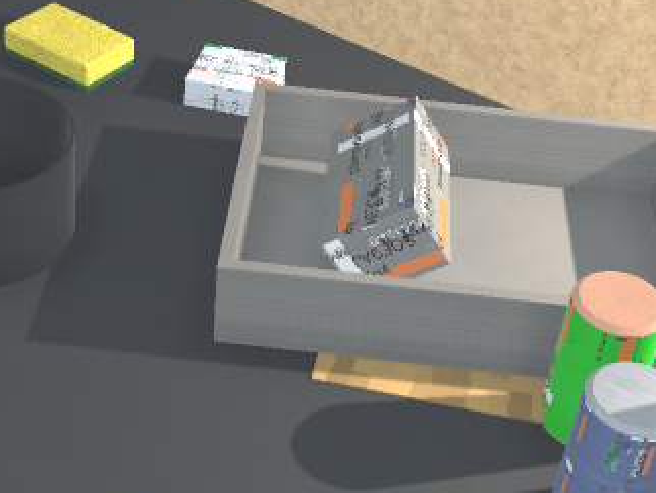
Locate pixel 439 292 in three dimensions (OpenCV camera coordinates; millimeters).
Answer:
(81, 33, 939)

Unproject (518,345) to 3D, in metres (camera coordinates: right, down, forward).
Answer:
(0.143, 0.074, 0.967)

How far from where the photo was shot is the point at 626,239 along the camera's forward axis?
1128 mm

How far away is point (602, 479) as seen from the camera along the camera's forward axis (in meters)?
0.816

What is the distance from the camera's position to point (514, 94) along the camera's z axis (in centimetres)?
159.5

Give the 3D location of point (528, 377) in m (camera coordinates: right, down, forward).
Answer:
(0.153, 0.100, 0.985)

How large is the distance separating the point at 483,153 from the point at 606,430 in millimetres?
418

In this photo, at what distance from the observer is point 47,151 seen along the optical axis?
43.11 inches

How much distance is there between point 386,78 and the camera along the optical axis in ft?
4.306

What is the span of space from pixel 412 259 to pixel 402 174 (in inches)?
2.70

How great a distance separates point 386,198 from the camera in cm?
99.9

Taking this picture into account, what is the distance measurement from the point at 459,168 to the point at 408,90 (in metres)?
0.157

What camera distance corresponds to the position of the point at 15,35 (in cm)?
126.1

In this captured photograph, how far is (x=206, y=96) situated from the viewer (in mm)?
1229

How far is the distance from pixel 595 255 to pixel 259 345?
1.034ft

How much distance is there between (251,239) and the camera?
108.0 centimetres
